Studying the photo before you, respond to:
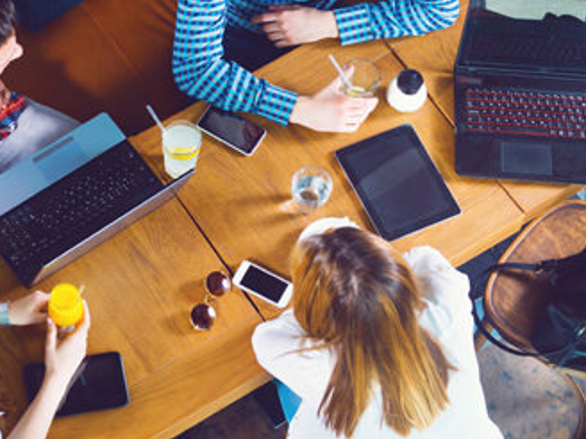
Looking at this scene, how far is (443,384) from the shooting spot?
1399 mm

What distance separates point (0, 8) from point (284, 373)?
96 cm

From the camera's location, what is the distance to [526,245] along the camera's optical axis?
2027mm

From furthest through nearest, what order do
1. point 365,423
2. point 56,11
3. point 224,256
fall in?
point 56,11 → point 224,256 → point 365,423

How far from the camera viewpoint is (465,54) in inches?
71.1

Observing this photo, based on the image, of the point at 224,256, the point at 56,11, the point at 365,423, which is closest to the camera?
the point at 365,423

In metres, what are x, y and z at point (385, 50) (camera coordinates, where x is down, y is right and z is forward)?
(-0.40, 0.22, 1.87)

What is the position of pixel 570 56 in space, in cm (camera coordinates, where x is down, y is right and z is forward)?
(-37, 62, 180)

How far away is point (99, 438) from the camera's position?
1.48 meters

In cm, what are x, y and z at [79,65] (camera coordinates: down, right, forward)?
(-45, -62, 220)

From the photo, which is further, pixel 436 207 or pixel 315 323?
pixel 436 207

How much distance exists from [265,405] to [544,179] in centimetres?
102

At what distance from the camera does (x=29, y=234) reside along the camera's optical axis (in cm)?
157

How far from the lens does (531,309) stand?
196 cm

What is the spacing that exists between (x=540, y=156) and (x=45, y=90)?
52.7 inches

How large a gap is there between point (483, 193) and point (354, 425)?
0.63 metres

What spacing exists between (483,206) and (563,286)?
11.0 inches

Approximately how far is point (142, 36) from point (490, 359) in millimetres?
1417

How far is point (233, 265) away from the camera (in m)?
1.64

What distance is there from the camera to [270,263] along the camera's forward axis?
1.65 m

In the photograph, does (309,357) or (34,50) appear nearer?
(309,357)

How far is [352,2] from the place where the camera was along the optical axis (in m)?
2.32

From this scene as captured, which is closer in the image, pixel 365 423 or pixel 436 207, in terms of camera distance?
pixel 365 423
